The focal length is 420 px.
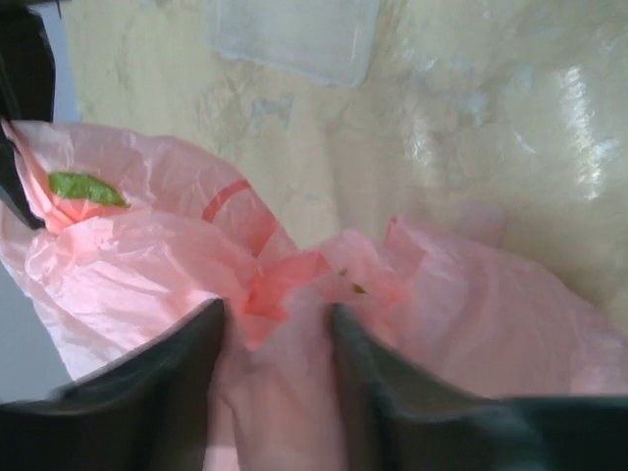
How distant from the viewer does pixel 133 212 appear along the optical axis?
0.509 ft

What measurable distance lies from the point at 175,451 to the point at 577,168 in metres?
0.246

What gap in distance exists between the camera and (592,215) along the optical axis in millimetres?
234

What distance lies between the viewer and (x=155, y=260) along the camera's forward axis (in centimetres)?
14.2

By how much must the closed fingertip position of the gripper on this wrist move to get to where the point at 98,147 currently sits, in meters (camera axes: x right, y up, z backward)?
(-0.074, 0.061, -0.020)

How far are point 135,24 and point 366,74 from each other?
36.0cm

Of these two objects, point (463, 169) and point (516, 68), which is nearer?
point (516, 68)

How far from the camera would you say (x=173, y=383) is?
0.260 feet

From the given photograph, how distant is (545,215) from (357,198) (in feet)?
0.433

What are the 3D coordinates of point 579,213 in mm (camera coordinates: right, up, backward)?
(147, 12, -237)

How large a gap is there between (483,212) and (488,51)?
0.321 feet

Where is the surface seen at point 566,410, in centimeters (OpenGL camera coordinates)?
(2.0, -1.4, -3.3)

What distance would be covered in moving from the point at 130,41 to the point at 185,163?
456mm

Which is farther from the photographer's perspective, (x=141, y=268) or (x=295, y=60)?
(x=295, y=60)

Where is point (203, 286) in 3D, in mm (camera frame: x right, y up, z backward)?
(-37, -17, -139)

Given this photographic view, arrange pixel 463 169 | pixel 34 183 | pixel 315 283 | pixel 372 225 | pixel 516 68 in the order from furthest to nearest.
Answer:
pixel 372 225
pixel 463 169
pixel 516 68
pixel 34 183
pixel 315 283

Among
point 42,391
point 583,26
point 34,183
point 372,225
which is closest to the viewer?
point 34,183

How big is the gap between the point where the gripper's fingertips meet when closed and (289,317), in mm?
23

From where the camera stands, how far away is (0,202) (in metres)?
0.178

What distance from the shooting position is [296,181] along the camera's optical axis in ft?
1.222

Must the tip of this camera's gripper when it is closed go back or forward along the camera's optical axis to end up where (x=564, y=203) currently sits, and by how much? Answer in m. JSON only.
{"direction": "forward", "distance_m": 0.094}

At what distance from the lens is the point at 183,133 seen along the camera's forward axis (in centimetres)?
47.8

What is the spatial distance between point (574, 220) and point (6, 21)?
280mm

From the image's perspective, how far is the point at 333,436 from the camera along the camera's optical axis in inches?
4.38

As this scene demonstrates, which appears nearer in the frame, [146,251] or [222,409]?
[222,409]

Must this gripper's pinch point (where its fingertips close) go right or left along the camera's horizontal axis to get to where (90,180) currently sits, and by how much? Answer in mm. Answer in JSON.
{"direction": "left", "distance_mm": 76}

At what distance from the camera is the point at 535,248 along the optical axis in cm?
25.4
